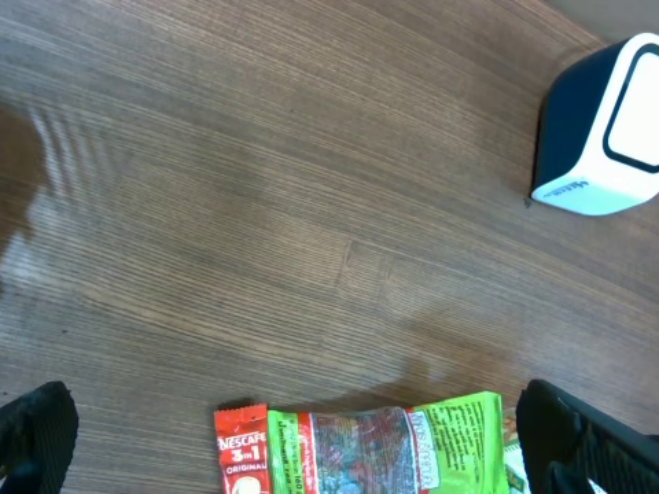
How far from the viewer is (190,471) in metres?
0.28

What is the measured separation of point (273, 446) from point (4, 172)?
0.779 ft

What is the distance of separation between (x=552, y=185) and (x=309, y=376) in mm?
250

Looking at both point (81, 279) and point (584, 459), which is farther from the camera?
point (81, 279)

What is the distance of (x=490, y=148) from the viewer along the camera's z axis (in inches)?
15.36

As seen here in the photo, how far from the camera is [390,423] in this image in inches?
11.87

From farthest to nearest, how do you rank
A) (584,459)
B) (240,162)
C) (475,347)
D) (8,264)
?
(475,347) > (240,162) > (8,264) > (584,459)

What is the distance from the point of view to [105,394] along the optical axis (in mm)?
262

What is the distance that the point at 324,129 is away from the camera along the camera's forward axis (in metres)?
0.34

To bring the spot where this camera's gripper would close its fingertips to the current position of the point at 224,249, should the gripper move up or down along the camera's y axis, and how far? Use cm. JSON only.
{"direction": "up", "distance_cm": 3.3}

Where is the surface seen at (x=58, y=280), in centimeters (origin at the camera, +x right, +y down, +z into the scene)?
(-16.5, 2.0, 26.0)

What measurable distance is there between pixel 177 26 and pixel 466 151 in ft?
0.80

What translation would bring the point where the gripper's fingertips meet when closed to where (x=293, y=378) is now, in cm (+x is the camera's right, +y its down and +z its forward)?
(-1.8, 5.6, 21.1)

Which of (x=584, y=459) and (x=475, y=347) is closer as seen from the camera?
(x=584, y=459)

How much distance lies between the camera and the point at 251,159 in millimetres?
312

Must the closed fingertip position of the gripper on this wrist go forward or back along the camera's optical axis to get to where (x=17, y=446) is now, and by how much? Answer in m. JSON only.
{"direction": "back", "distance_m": 0.022}

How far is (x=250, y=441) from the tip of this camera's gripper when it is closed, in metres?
0.21

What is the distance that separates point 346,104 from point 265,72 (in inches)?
2.60

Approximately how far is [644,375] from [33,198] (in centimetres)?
52.0

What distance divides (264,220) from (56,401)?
232 mm

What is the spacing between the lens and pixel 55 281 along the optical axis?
0.26 meters

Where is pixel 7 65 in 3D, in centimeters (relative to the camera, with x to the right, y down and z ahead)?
(-20.0, -11.3, 26.2)

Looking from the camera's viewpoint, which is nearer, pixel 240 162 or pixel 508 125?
pixel 240 162

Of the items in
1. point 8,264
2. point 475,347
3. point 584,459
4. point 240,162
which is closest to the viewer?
point 584,459

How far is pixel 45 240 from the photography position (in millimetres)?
260

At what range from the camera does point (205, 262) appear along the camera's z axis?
0.29 m

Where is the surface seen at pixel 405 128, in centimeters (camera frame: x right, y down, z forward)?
(6.0, -9.5, 36.1)
